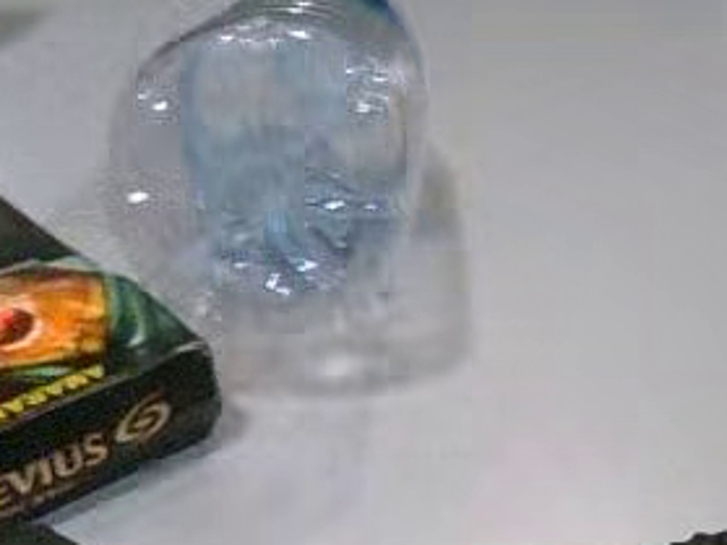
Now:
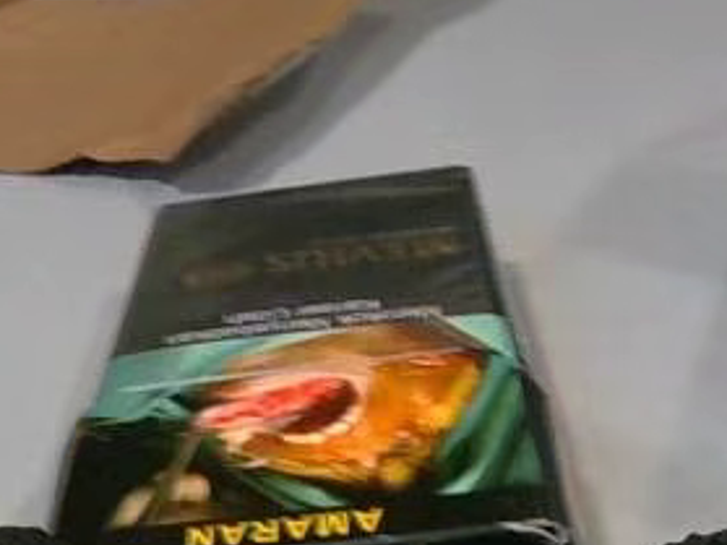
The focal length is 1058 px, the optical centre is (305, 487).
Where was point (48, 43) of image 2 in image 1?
out of view
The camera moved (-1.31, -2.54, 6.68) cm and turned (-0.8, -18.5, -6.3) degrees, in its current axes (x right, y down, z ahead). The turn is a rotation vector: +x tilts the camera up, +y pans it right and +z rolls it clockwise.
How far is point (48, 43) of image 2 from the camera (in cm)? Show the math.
In image 1: out of view, so can't triangulate
Estimated depth ≈ 34.2 cm
